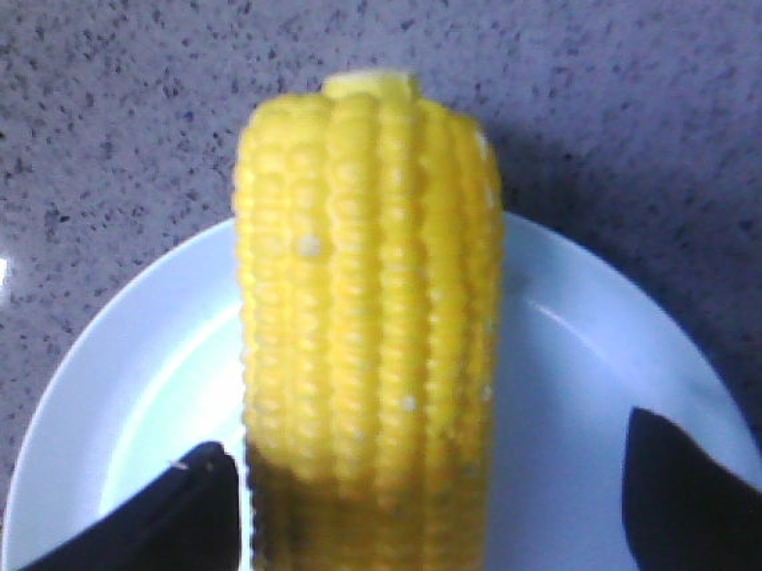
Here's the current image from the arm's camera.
Measure the gap from the fingertips to the plate at (147,386). In inches, please. No need to be exact.
approx 4 inches
Left or right of the gripper: the corn at (368,190)?
Left, that's it.
Vertically, in the tool's frame, how far is it from the tool tip's line to the corn at (368,190)? In inches, please. No need to be exact.
The corn at (368,190) is 2 inches up.
